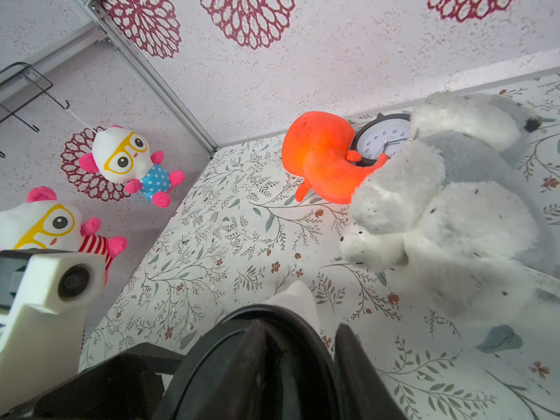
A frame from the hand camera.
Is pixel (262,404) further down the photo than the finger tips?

Yes.

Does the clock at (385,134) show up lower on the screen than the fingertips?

No.

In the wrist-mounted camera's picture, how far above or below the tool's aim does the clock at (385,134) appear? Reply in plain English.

The TCP, moving up or down in the tool frame to center on the clock at (385,134), needs to go 1.4 cm up.

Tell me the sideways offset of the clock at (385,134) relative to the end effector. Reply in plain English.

Seen from the wrist camera, the clock at (385,134) is offset from the fingertips by 13.5 cm to the right.

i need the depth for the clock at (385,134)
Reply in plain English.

In this image, the depth of the clock at (385,134) is roughly 38.0 cm.

